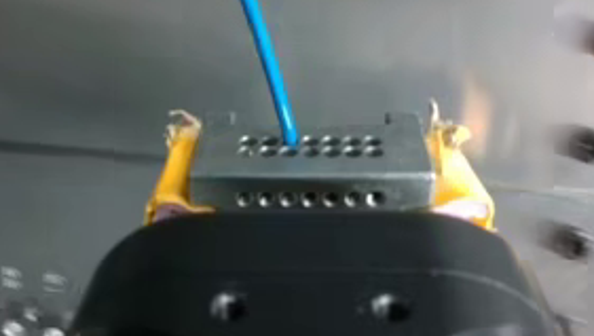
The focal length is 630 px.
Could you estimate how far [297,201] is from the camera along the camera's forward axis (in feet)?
0.363

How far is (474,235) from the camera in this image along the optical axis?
0.276 feet

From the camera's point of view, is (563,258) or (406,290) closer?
(406,290)

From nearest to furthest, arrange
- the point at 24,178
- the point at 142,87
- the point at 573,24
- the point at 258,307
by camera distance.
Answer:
the point at 258,307, the point at 573,24, the point at 142,87, the point at 24,178

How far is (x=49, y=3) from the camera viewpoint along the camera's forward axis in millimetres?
223

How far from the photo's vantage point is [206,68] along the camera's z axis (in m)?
0.214

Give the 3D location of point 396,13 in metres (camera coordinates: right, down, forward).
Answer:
(0.030, -0.047, 0.194)

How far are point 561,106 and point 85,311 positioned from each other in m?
0.157

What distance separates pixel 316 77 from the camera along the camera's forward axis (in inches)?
8.06

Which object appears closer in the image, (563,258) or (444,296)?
(444,296)

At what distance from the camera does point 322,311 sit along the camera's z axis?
0.070 meters

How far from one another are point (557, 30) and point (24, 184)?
19.5 cm

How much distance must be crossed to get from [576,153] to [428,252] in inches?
5.11

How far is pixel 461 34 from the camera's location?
190 millimetres

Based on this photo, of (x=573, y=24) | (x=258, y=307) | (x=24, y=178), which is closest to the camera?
(x=258, y=307)

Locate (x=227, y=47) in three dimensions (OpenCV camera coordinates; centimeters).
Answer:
(-2.3, -4.0, 21.0)

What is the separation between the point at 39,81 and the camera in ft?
0.760

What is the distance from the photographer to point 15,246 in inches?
9.92

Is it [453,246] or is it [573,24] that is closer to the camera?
[453,246]

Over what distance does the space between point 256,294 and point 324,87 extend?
0.139 m

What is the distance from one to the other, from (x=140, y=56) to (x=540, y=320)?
176 millimetres

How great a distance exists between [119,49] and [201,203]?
5.00 inches

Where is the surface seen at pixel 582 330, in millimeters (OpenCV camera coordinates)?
(91, 52, 202)
